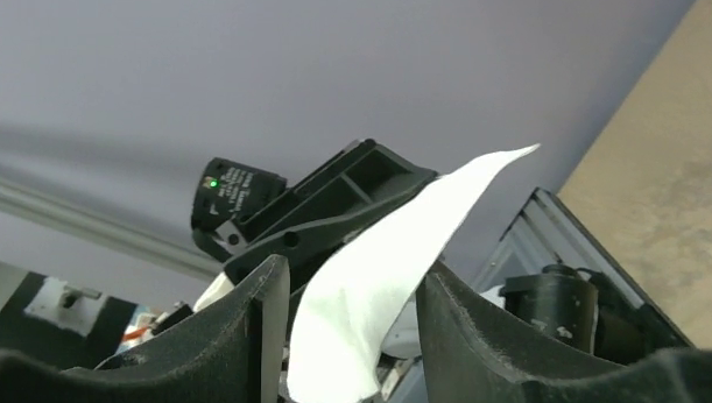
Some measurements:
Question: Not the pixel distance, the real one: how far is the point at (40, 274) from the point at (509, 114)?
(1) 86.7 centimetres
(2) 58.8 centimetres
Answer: (1) 86.7 centimetres

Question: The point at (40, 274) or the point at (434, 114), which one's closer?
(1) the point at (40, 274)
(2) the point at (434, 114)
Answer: (2) the point at (434, 114)

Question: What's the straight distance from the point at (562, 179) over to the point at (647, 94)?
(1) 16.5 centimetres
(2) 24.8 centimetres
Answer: (1) 16.5 centimetres

